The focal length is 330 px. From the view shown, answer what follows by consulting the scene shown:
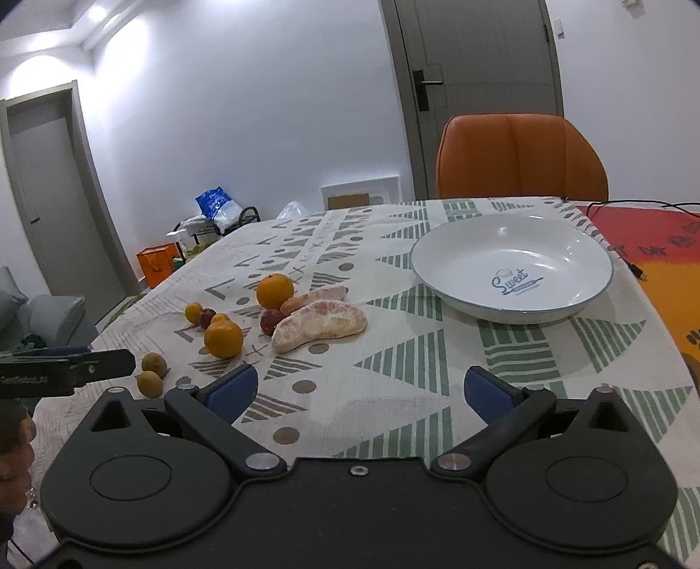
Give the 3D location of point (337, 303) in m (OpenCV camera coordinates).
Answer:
(-0.021, 0.013, 0.306)

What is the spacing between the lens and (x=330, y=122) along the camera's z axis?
5.381ft

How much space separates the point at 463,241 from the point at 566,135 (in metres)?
0.63

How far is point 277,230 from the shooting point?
0.61m

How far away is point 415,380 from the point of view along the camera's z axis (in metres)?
0.23

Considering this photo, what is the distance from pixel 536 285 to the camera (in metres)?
0.29

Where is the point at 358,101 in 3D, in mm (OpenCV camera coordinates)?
(-5, -1006, 1550)

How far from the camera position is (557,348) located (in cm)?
22.2

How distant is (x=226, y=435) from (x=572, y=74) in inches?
70.94

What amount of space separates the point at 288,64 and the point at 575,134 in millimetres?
1546

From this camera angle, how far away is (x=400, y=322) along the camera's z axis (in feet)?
0.95

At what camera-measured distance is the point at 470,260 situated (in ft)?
1.16

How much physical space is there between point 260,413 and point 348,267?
8.67 inches

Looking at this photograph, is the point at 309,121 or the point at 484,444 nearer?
the point at 484,444

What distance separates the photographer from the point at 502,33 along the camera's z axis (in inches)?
46.17

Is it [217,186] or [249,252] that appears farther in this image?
[217,186]

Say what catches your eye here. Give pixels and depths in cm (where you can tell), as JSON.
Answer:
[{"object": "black cable", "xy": [630, 201]}, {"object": "orange chair", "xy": [521, 158], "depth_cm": 73.7}, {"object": "white bowl", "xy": [464, 272], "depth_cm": 33.7}, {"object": "red-and-orange mat", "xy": [656, 250]}]

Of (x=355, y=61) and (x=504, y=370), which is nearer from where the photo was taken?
(x=504, y=370)
